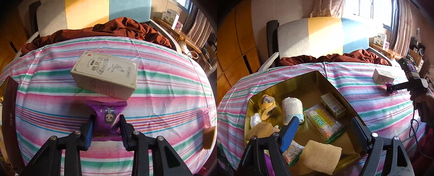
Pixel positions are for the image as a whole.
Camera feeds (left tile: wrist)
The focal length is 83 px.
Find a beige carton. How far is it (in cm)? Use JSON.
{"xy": [107, 75], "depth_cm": 10.9}
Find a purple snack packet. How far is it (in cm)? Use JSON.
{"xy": [107, 116], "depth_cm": 9.7}
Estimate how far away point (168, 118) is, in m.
0.132
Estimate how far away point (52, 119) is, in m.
0.126
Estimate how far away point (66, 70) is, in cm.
17.1
